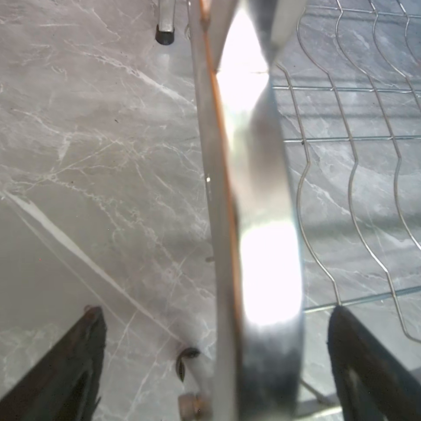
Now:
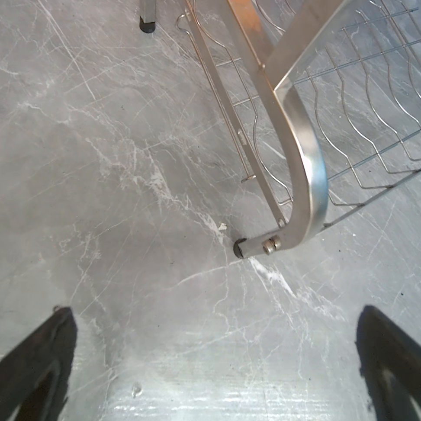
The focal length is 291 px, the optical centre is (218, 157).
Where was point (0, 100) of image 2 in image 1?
out of view
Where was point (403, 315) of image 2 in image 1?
out of view
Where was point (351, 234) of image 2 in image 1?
out of view
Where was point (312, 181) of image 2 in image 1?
moved
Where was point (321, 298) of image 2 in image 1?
out of view
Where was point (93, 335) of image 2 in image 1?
out of view
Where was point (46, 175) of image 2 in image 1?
out of view
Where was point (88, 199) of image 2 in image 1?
out of view
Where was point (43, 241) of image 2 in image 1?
out of view
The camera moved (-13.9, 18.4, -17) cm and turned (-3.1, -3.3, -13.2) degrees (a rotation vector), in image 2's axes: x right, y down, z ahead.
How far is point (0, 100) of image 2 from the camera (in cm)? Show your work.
Same point in image 1: out of view, so can't triangulate
Estimated depth ~ 24.3 cm
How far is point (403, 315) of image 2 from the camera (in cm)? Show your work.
Same point in image 1: out of view, so can't triangulate
Estimated depth ~ 27.8 cm
